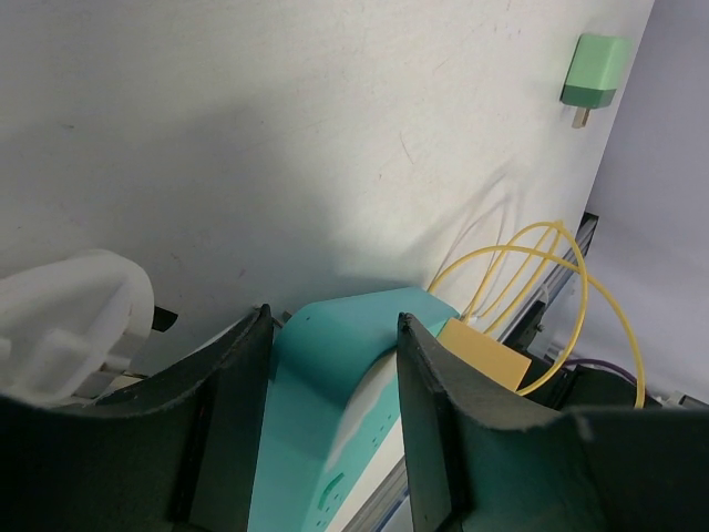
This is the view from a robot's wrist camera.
> Looking at the image, is the green plug situated on the gripper's left or right? Tell me briefly.
Looks like right.
> Would moving the gripper 400mm in its pointing direction leave it still before the green plug?
no
